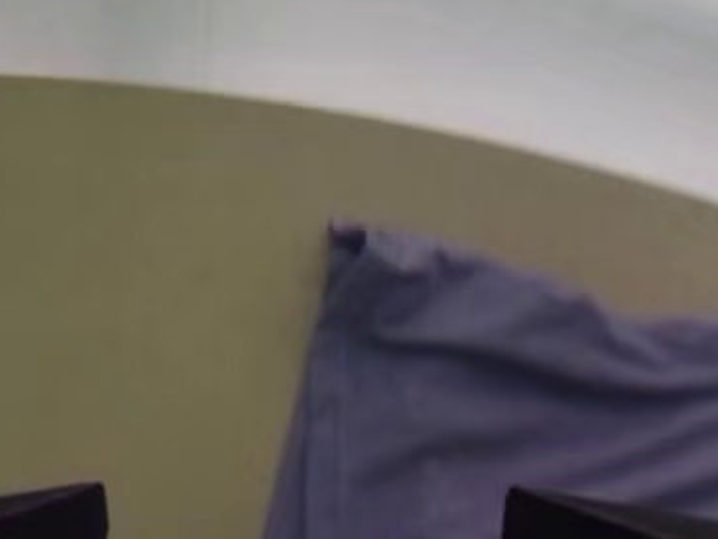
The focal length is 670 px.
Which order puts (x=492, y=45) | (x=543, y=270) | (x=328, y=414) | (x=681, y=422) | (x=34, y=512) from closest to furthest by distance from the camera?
1. (x=34, y=512)
2. (x=328, y=414)
3. (x=681, y=422)
4. (x=543, y=270)
5. (x=492, y=45)

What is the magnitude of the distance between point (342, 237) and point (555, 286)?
127 mm

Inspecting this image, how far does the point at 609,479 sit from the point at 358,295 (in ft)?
0.552

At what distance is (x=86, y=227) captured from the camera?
360 millimetres

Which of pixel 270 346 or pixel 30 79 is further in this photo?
pixel 30 79

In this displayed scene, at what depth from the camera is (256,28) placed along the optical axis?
445 millimetres

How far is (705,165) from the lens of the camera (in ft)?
1.782

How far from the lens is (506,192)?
0.440m

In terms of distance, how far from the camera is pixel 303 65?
1.552 ft

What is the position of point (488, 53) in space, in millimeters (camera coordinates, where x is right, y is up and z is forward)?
(95, 157, 466)

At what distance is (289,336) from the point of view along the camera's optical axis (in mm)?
349

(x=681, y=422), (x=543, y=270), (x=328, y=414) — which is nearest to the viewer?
(x=328, y=414)

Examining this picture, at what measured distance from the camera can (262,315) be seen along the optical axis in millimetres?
353

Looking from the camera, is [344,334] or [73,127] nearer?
[344,334]

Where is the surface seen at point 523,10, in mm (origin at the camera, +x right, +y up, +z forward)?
(116, 180, 434)

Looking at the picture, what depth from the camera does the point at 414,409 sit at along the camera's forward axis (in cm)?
33.1

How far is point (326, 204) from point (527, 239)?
0.427 feet

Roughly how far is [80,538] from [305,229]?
30.7cm

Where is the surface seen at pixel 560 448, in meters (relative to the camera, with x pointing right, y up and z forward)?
(0.108, -0.092, 0.335)

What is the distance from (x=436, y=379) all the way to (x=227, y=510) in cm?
12.4

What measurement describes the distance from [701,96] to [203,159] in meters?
0.389

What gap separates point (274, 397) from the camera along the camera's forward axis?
329 mm

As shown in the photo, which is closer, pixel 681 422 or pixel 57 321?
pixel 57 321
